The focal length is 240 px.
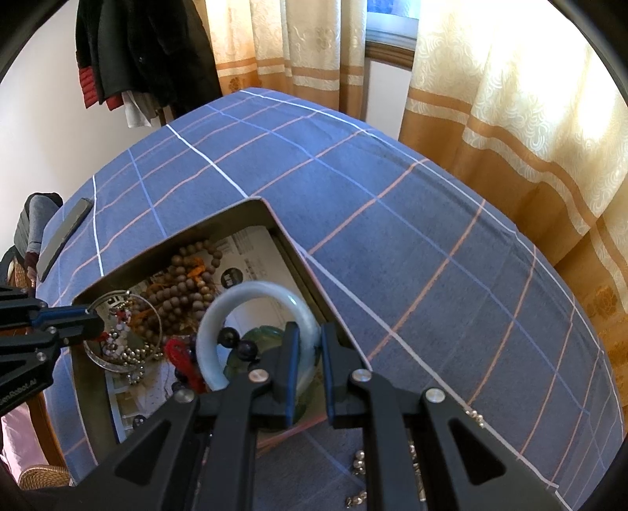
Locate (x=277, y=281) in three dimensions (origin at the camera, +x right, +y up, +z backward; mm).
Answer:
(-22, -10, -183)

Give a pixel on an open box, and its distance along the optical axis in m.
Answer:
(220, 224), 0.176 m

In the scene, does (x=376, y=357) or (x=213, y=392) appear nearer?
(x=213, y=392)

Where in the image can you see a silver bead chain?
[359, 464]

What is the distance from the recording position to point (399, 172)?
23.9 centimetres

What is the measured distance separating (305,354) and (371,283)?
0.300ft

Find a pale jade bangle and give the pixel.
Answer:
(220, 315)

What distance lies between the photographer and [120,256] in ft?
0.68

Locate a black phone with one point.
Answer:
(63, 240)

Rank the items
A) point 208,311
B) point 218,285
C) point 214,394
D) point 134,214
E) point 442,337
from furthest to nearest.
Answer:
point 134,214 > point 218,285 > point 442,337 > point 208,311 > point 214,394

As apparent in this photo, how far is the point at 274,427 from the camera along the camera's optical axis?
0.07 m

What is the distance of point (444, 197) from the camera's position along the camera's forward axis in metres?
0.22

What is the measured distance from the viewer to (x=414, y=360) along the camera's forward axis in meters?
0.15

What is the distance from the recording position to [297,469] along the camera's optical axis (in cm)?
11.7

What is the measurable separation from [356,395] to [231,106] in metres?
0.49

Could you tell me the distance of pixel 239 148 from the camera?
28.0 cm

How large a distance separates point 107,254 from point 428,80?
2.205 feet

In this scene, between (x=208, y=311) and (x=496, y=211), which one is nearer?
(x=208, y=311)

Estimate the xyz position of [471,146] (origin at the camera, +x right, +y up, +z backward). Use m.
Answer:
(0.352, 0.258, -0.374)

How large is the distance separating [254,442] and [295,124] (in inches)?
14.00

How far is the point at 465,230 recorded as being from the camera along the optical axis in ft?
0.65
